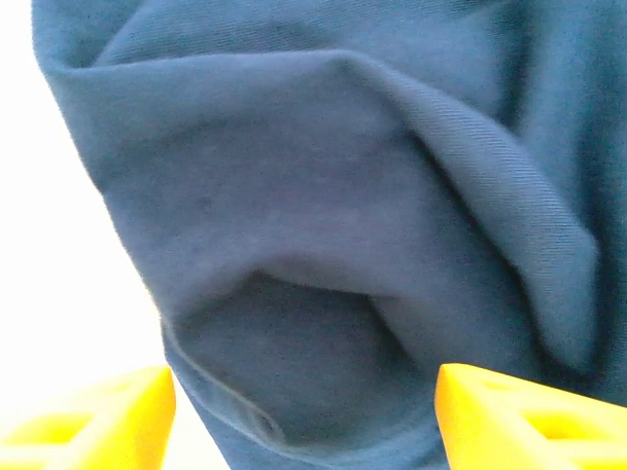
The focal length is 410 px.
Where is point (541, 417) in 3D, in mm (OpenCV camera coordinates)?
(40, 32, 72)

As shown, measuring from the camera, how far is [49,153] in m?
0.13

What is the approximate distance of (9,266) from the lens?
12.5 centimetres

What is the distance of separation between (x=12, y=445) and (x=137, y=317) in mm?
76

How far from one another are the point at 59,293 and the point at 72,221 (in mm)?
24

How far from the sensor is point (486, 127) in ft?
0.32

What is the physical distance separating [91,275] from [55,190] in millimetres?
30

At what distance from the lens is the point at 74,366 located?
13.0 centimetres

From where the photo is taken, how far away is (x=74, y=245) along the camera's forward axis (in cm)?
12.9

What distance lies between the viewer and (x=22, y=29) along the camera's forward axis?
0.12 meters

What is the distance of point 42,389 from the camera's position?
128 millimetres

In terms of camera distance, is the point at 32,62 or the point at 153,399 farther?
the point at 32,62

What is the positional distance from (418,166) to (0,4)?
0.454 feet

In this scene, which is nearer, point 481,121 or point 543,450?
point 543,450

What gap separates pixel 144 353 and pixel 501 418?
0.366 ft

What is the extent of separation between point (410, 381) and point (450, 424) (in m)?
0.02

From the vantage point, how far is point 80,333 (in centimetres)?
13.0

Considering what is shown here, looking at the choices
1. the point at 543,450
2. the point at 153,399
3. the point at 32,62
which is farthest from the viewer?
the point at 32,62

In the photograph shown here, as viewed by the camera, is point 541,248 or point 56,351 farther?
point 56,351

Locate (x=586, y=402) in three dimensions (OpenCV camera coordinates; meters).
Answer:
(0.048, 0.029, 0.072)

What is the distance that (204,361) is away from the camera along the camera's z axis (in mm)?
100

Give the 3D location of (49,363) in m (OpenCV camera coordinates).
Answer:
(-0.086, 0.042, 0.128)

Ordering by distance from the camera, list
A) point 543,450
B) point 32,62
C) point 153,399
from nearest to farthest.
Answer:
point 543,450 → point 153,399 → point 32,62
